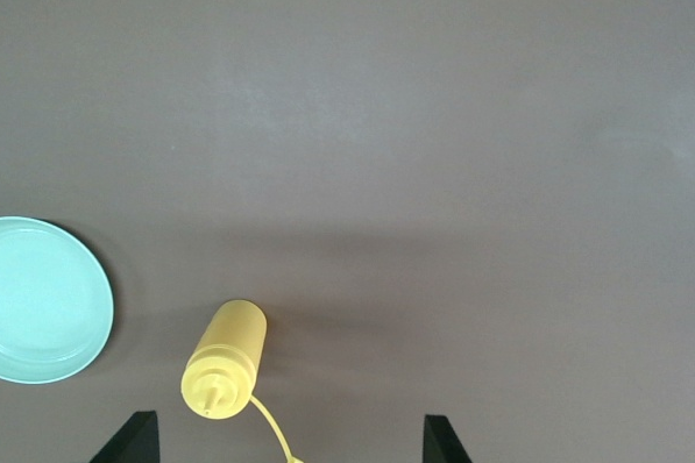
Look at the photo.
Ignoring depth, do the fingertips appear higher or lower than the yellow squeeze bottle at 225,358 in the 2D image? lower
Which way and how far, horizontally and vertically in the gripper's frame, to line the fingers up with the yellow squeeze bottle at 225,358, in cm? left 7.4, down 5.2
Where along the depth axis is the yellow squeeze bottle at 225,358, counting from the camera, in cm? 39.0
